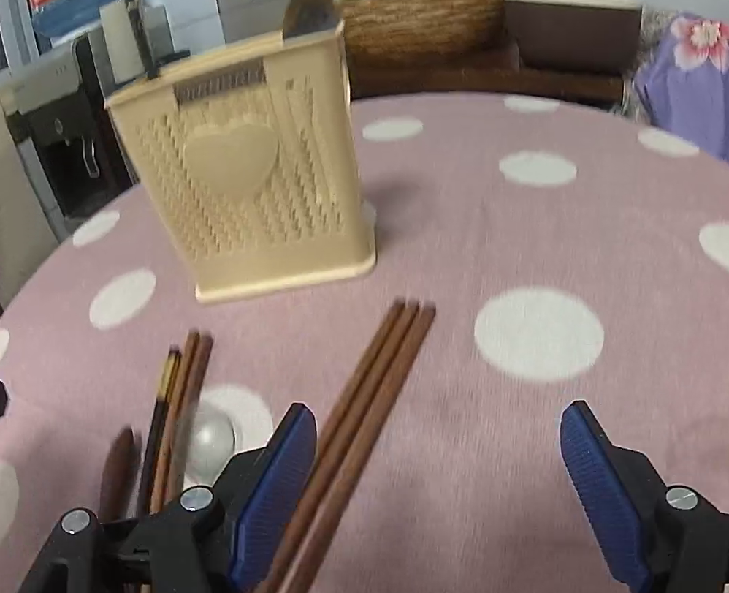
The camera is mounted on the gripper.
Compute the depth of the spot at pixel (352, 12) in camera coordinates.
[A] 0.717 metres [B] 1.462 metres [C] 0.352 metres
[A] 0.717 metres
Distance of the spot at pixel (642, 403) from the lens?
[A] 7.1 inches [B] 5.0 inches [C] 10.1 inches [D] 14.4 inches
[A] 7.1 inches
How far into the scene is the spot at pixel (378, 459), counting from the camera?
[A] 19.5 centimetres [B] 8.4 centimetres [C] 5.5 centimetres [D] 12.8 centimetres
[A] 19.5 centimetres
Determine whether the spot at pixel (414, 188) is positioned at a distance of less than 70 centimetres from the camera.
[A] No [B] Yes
[B] Yes
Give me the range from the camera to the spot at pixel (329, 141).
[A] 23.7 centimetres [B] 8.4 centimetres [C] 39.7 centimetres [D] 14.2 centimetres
[A] 23.7 centimetres
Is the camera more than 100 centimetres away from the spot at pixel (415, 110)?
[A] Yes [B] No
[B] No
